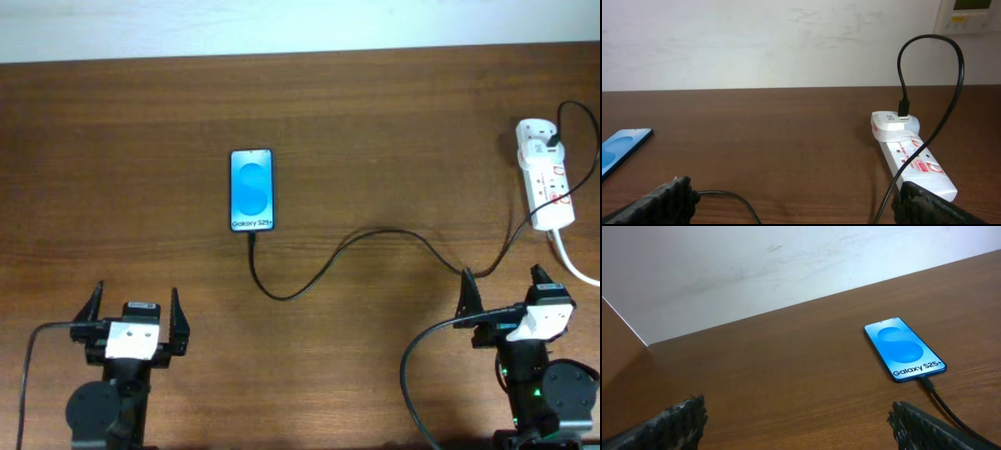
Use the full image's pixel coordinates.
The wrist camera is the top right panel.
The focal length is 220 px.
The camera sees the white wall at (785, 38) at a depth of 0.564 metres.
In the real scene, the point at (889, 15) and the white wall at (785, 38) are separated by 0.267 metres, point to point.
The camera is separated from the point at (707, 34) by 0.564 metres.
